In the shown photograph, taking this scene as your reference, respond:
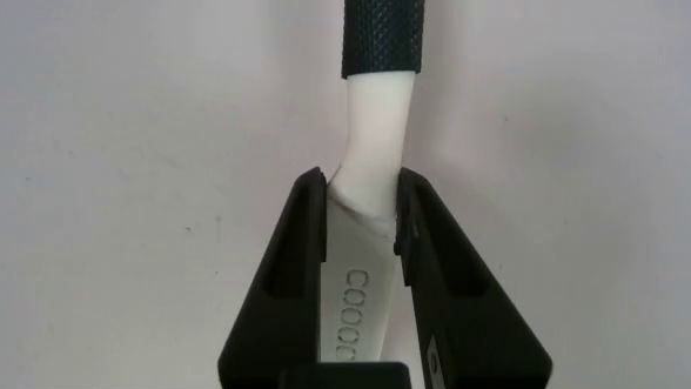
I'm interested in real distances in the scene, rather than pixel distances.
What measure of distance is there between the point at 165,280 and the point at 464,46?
15.0cm

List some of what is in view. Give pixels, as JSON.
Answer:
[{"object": "white utensil", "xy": [374, 133]}, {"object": "black knurled band", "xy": [386, 27]}]

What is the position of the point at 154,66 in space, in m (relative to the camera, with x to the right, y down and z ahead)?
(-0.075, -0.050, 0.146)

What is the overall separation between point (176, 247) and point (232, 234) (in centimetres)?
2.3

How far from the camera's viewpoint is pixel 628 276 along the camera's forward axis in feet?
0.505

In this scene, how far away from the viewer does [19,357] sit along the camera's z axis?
155mm

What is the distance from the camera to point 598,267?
153mm

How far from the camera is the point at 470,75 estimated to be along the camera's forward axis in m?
0.146

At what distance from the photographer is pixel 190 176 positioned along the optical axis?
0.149 meters

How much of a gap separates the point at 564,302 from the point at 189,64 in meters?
0.176

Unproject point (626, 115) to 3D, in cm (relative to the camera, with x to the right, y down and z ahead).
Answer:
(10.8, -3.0, 14.9)

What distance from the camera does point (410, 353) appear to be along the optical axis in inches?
6.14

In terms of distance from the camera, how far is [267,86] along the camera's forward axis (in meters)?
0.146

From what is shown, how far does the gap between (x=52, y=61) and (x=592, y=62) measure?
210 millimetres

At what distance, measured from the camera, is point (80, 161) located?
148 millimetres
